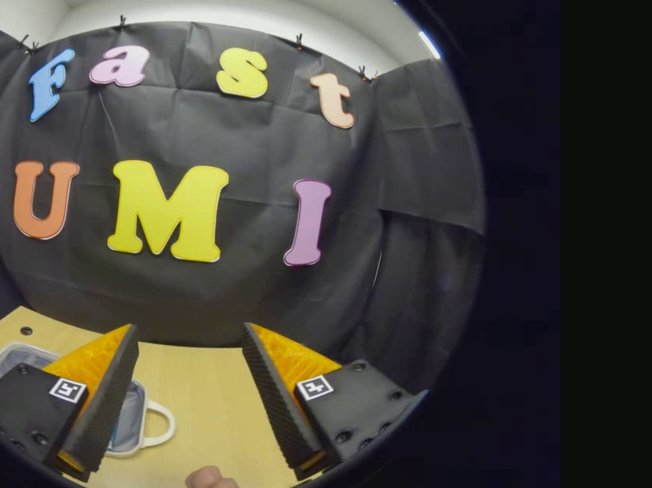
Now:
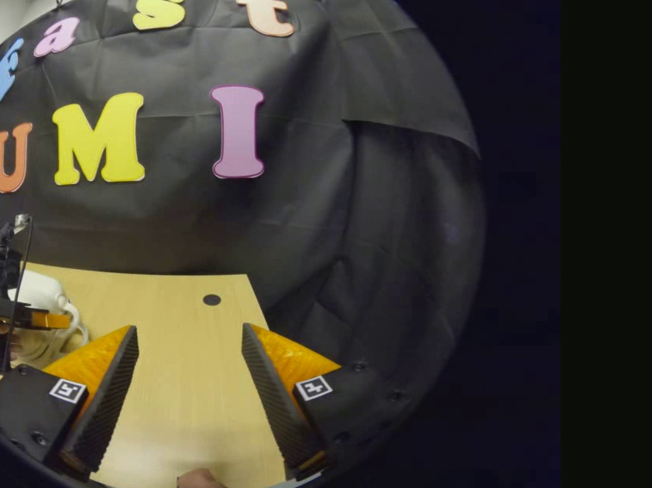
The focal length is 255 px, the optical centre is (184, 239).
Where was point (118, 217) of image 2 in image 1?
[179, 293]
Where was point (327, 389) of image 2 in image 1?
on the gripper
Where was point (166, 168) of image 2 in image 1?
[241, 253]
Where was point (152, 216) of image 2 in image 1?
[215, 294]
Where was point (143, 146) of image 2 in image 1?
[221, 228]
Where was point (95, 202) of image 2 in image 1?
[158, 276]
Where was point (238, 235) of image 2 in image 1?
[289, 313]
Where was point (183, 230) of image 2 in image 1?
[243, 308]
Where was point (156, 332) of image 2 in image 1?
[230, 407]
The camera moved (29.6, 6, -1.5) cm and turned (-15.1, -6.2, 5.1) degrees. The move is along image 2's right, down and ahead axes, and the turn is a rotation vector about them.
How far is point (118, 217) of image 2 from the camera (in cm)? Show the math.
In image 1: (179, 293)
Lens distortion: too large to triangulate
Estimated depth ~ 81.8 cm
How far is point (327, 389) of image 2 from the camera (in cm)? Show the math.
In image 1: it moves with the camera, so can't triangulate
Estimated depth ~ 6.8 cm
